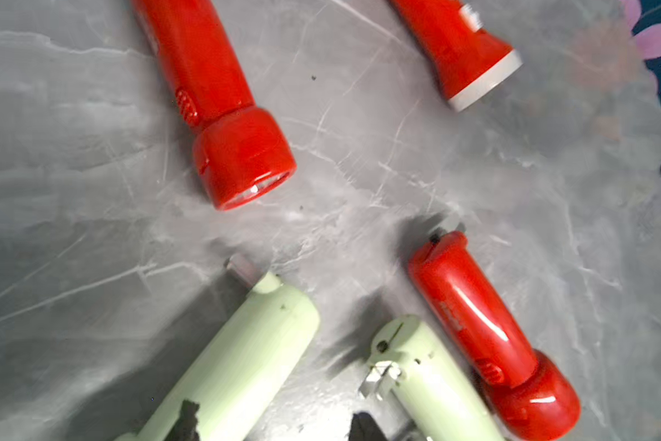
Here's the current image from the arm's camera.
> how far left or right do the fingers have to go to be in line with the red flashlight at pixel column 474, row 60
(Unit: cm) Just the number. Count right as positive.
12.9
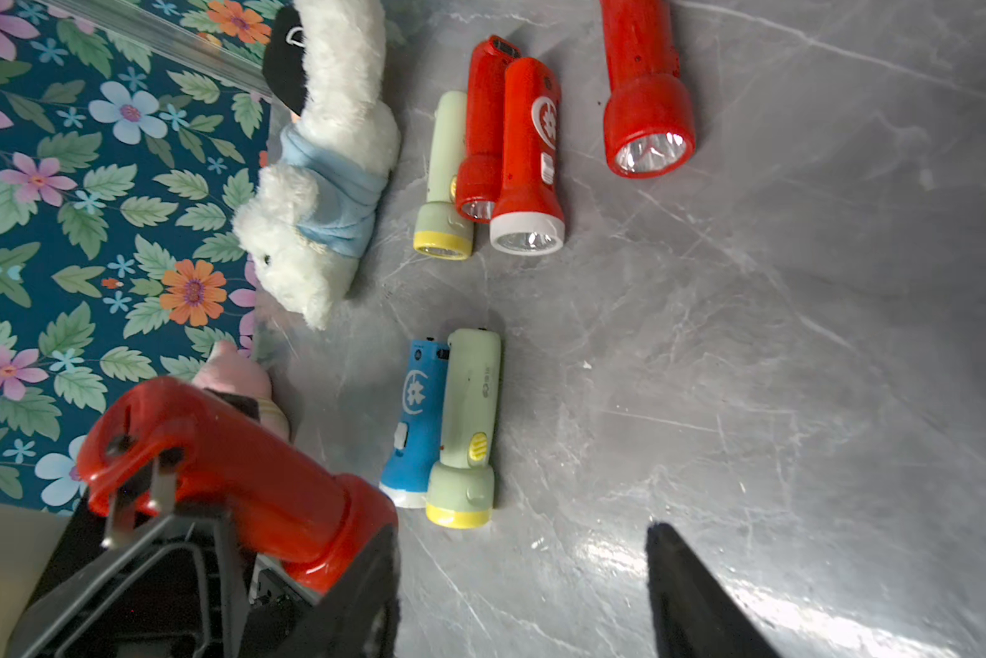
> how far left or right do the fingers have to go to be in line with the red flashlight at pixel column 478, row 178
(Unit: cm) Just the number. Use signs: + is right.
-2.6
